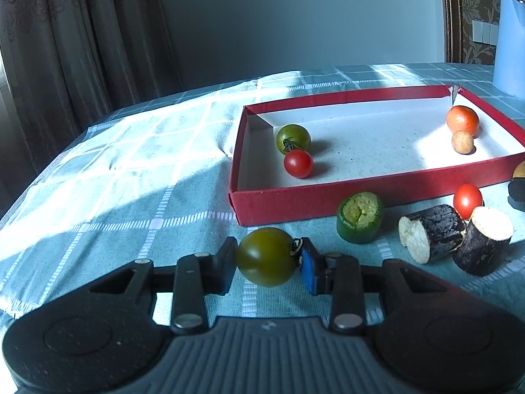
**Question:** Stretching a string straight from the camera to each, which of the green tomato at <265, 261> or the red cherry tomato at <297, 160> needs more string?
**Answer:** The red cherry tomato

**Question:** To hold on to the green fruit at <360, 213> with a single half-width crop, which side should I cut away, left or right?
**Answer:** Left

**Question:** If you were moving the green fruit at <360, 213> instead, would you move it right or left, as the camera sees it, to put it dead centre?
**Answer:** Left

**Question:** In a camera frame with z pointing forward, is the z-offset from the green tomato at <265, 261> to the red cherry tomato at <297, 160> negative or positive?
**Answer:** Positive

